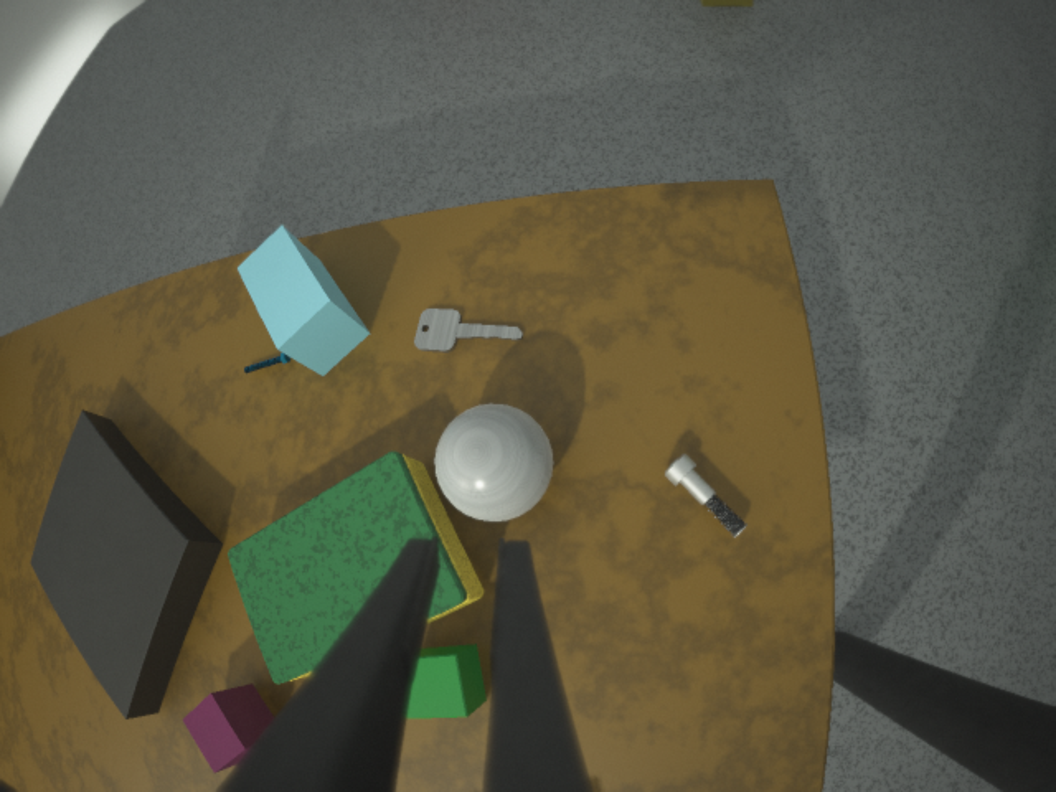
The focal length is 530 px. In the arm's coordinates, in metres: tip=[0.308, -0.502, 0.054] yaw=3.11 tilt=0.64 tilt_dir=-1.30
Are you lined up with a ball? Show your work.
Ball: pixel (494, 462)
Where the gripper would land if it went straight down: (571, 551)
Offset right in the image ≈ -0.021 m
Offset up in the image ≈ 0.030 m
Image right, in the arm's axes = (cos(yaw), sin(yaw)) = (cos(3.11), sin(3.11)) = (-1.000, 0.032)
Image up, in the arm's axes = (-sin(yaw), cos(yaw)) = (-0.032, -1.000)
Move = offset right · image right + offset up · image up = -0.021 · (-1.000, 0.032) + 0.030 · (-0.032, -1.000) = (0.020, -0.031) m
New position = tip + move = (0.308, -0.502) + (0.020, -0.031) = (0.328, -0.533) m
Length of the move = √(0.020² + (-0.031)²) = 0.037 m
Lined up (within 0.02 m)? 0.037 ≥ 0.02, so no
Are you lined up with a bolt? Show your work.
Bolt: pixel (703, 494)
Where the gripper would land if it went straight down: (571, 551)
Offset right in the image ≈ 0.054 m
Offset up in the image ≈ 0.020 m
Image right, in the arm's axes = (cos(yaw), sin(yaw)) = (cos(3.11), sin(3.11)) = (-1.000, 0.032)
Image up, in the arm's axes = (-sin(yaw), cos(yaw)) = (-0.032, -1.000)
Move = offset right · image right + offset up · image up = 0.054 · (-1.000, 0.032) + 0.020 · (-0.032, -1.000) = (-0.055, -0.018) m
New position = tip + move = (0.308, -0.502) + (-0.055, -0.018) = (0.253, -0.520) m
Length of the move = √((-0.055)² + (-0.018)²) = 0.058 m
Lined up (within 0.02 m)? 0.058 ≥ 0.02, so no
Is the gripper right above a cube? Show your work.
Cube: pixel (447, 683)
Where the gripper would land if it went straight down: (571, 551)
Offset right in the image ≈ -0.045 m
Offset up in the image ≈ -0.054 m
Image right, in the arm's axes = (cos(yaw), sin(yaw)) = (cos(3.11), sin(3.11)) = (-1.000, 0.032)
Image up, in the arm's axes = (-sin(yaw), cos(yaw)) = (-0.032, -1.000)
Move = offset right · image right + offset up · image up = -0.045 · (-1.000, 0.032) + (-0.054) · (-0.032, -1.000) = (0.047, 0.053) m
New position = tip + move = (0.308, -0.502) + (0.047, 0.053) = (0.355, -0.449) m
Length of the move = √(0.047² + 0.053²) = 0.071 m
Lined up (within 0.02 m)? 0.071 ≥ 0.02, so no
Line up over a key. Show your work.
Key: pixel (454, 330)
Where the gripper would land if it went straight down: (571, 551)
Offset right in the image ≈ -0.054 m
Offset up in the image ≈ 0.102 m
Image right, in the arm's axes = (cos(yaw), sin(yaw)) = (cos(3.11), sin(3.11)) = (-1.000, 0.032)
Image up, in the arm's axes = (-sin(yaw), cos(yaw)) = (-0.032, -1.000)
Move = offset right · image right + offset up · image up = -0.054 · (-1.000, 0.032) + 0.102 · (-0.032, -1.000) = (0.051, -0.104) m
New position = tip + move = (0.308, -0.502) + (0.051, -0.104) = (0.359, -0.606) m
Length of the move = √(0.051² + (-0.104)²) = 0.116 m
Lined up before the move (within 0.02 m)? 0.116 ≥ 0.02, so no
